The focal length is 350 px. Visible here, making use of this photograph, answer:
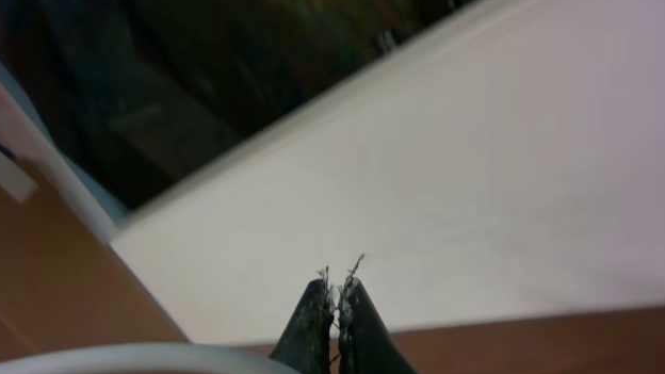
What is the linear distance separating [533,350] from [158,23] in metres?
1.289

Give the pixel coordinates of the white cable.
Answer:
(118, 356)

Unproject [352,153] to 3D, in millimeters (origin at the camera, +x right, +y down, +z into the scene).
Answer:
(25, -42, 442)

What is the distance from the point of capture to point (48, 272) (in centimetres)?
72.0

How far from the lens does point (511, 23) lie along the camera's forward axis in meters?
0.314

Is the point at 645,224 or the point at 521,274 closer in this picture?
the point at 645,224

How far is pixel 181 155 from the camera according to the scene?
70.8 centimetres

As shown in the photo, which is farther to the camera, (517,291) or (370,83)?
(517,291)

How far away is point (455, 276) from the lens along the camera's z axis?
46.9 centimetres

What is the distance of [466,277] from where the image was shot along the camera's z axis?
464 mm

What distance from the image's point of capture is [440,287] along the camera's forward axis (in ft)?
1.598

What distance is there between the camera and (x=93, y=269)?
78.3 centimetres

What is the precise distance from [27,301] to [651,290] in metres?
1.011

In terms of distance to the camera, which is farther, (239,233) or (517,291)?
(239,233)

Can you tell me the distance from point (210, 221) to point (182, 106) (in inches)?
9.03

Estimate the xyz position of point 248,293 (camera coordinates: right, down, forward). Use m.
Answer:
(-0.166, 0.211, 0.685)

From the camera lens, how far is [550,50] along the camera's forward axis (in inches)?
12.31

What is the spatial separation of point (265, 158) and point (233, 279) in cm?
30.4
